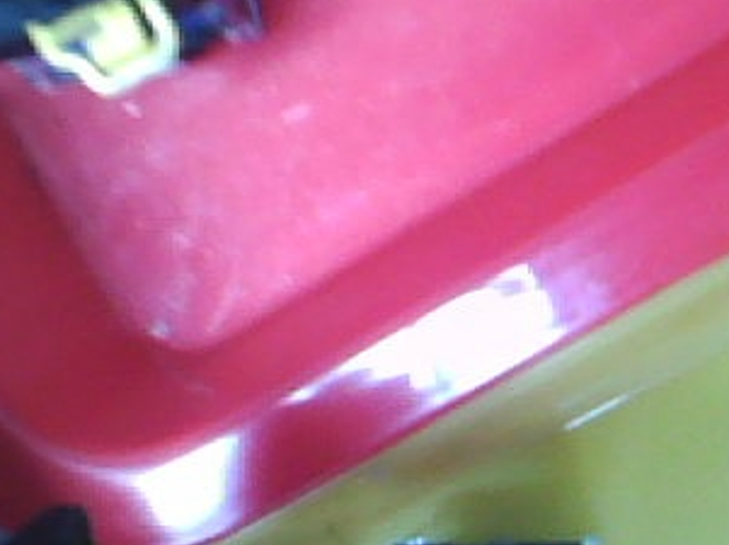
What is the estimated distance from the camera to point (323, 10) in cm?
17.5

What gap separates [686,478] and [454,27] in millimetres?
73

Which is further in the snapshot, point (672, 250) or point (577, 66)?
point (577, 66)

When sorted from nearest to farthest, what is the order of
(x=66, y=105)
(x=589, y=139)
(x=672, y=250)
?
(x=672, y=250) < (x=589, y=139) < (x=66, y=105)

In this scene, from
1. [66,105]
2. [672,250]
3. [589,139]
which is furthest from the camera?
[66,105]

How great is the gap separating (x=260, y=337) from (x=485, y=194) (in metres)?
0.038

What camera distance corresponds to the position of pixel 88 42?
0.144m

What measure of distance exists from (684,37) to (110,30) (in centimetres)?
7.7

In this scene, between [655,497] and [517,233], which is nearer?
[517,233]

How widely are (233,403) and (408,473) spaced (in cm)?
2.9

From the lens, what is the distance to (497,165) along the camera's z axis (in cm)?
17.0

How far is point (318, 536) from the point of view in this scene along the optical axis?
7.07 inches

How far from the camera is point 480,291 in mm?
143

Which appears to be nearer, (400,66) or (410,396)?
(410,396)

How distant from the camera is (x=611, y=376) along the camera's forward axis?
165mm

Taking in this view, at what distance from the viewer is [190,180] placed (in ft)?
0.592

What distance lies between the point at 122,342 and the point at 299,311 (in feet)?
0.092

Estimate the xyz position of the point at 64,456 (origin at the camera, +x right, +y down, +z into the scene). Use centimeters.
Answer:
(-3.8, 2.4, 15.6)

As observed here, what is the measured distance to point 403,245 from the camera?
16.9 centimetres

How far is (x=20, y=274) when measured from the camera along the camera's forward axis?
0.175 m

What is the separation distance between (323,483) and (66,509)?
4.2cm

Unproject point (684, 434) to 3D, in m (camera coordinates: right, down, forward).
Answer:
(0.046, 0.023, 0.170)

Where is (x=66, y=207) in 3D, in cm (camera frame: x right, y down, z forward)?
(-4.5, -1.0, 18.5)
